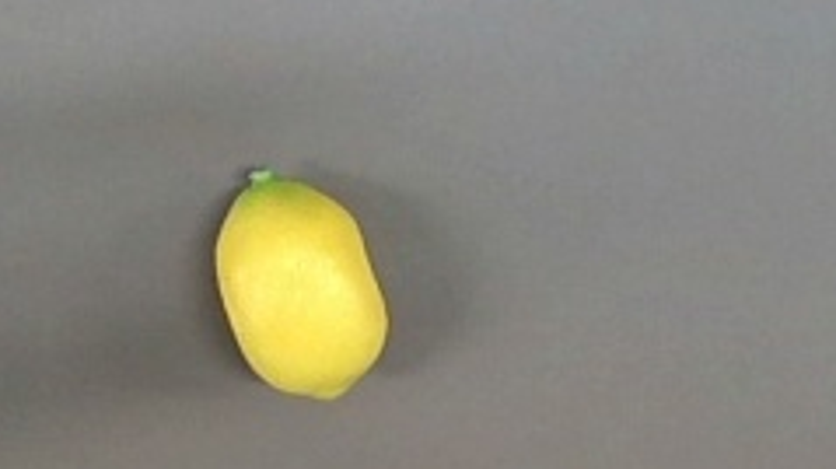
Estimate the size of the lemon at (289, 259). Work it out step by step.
Actual size: about 9.2 cm
Opposite edges: (261, 174), (335, 396)
Size in pixels = sqrt((335 - 261)^2 + (396 - 174)^2) = 234 px
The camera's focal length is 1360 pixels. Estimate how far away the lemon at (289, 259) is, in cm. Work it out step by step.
Depth = focal length * actual size / size in pixels = 1360 * 9.2 / 234 = 53.5 cm
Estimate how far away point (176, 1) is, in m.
0.542
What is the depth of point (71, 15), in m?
0.543
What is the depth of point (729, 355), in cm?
57.2
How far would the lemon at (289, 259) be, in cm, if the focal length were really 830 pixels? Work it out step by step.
Depth = focal length * actual size / size in pixels = 830 * 9.2 / 234 = 32.6 cm
